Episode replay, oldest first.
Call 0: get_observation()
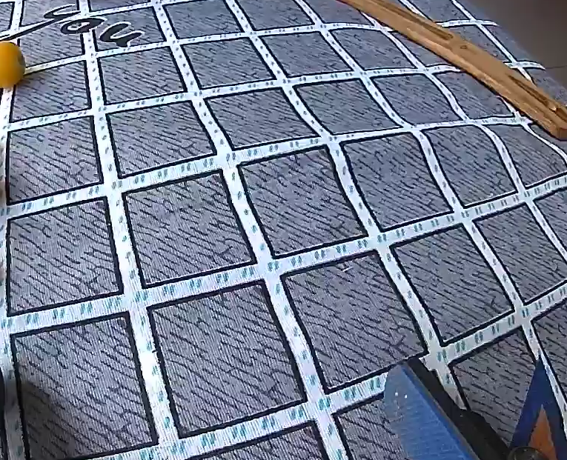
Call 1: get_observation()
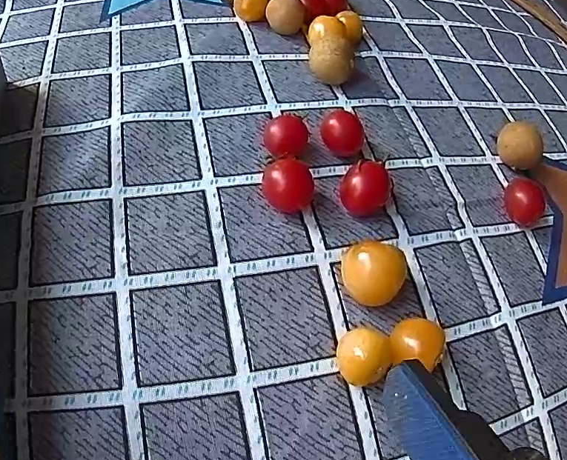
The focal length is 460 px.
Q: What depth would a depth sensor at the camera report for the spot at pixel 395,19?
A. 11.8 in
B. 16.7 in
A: A
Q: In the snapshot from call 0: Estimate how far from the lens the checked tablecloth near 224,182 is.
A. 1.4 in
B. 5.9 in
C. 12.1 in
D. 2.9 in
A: B
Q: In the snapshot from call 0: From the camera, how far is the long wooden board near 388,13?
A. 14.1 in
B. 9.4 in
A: B
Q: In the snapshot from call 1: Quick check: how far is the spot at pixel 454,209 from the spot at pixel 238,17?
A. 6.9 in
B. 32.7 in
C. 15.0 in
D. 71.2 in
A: A
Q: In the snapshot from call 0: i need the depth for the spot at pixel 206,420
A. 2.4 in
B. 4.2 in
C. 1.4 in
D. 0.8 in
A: B
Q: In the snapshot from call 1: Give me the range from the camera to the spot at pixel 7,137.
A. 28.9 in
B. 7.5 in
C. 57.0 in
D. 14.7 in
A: B
